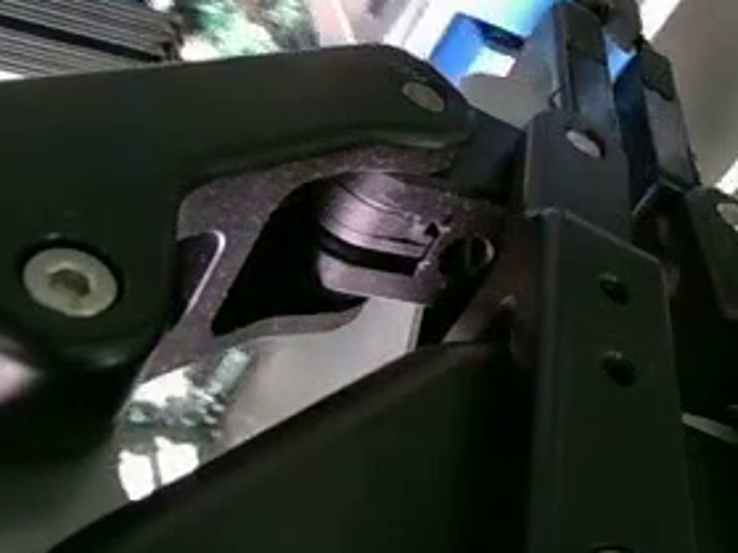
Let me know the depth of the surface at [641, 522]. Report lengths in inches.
~2.8 inches

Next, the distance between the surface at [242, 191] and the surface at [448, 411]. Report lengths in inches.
~1.1 inches

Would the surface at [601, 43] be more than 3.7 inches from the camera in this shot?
yes

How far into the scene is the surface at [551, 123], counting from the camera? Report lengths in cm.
~11.8 centimeters

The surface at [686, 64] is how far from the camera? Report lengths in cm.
~27.1 centimeters

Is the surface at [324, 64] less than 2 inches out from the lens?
no

